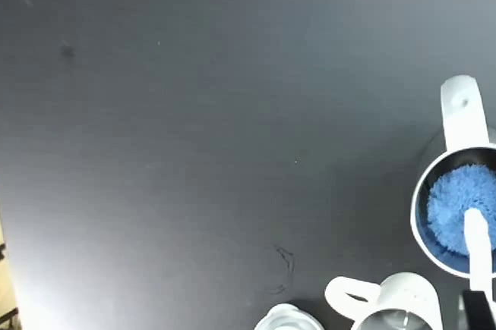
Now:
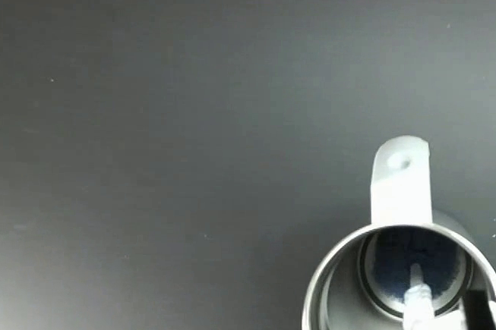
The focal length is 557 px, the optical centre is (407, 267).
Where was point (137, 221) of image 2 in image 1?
[241, 154]
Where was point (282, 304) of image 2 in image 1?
[362, 212]
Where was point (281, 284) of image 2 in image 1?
[360, 196]
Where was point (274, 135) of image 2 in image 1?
[344, 72]
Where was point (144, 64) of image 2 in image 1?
[231, 20]
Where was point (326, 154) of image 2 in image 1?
[388, 84]
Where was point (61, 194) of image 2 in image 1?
[178, 137]
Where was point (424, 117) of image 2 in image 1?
[468, 44]
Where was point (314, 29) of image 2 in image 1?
out of view
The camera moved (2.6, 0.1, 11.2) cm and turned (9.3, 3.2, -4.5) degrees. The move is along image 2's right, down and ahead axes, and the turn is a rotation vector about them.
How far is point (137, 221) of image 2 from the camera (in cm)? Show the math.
Match in image 1: (241, 154)
Lens distortion: small
With the camera's turn undone = (241, 154) rotated by (-9.3, -3.2, 4.5) degrees = (216, 231)
Disparity in x = 216 − 137 = 79 px
Pixels from centre = 216 − 407 = -191 px
Depth = (focal length × move right − pixels from centre × move ahead) / disparity = (557 × 2.6 − (-191) × 11.2) / 79 = (1448.2 − (-2139.2)) / 79 = 3587.4 / 79 = 45.4 cm
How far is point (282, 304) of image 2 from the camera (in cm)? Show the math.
Match in image 1: (362, 212)
Lens distortion: small
With the camera's turn undone = (362, 212) rotated by (-9.3, -3.2, 4.5) degrees = (332, 298)
Disparity in x = 332 − 282 = 50 px
Pixels from centre = 332 − 407 = -75 px
Depth = (focal length × move right − pixels from centre × move ahead) / disparity = (557 × 2.6 − (-75) × 11.2) / 50 = (1448.2 − (-840)) / 50 = 2288.2 / 50 = 45.8 cm
